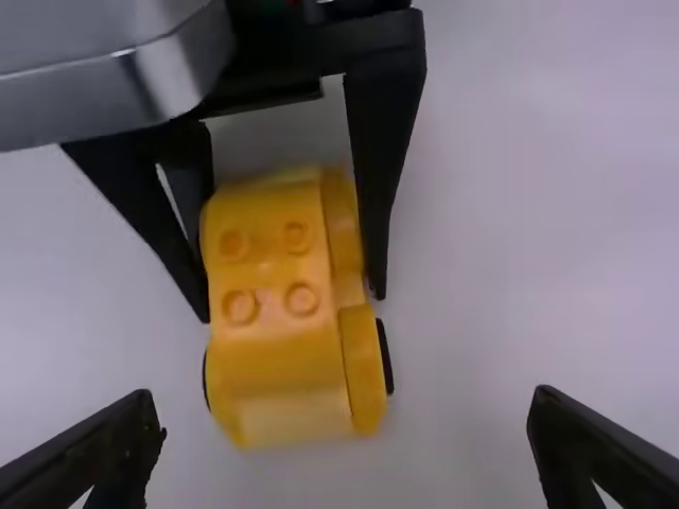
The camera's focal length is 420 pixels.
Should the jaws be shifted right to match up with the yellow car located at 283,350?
no

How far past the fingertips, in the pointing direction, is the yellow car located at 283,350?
1.8 cm

